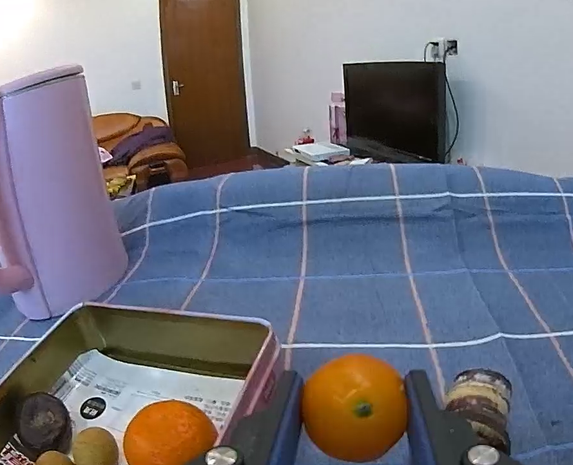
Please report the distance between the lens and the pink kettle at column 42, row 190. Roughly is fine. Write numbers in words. Two hundred ninety-one millimetres
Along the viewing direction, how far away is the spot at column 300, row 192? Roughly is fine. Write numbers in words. Three hundred eighty-nine millimetres
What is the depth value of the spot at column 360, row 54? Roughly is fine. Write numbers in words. Two thousand one hundred forty-seven millimetres
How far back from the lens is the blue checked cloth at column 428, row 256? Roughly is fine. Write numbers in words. Three hundred twenty-eight millimetres
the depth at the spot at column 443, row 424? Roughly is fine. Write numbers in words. Eighty millimetres
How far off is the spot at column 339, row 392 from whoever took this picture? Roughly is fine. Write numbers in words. Ninety-five millimetres
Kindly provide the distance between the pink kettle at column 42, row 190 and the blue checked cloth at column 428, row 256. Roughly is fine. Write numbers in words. Three hundred forty-two millimetres
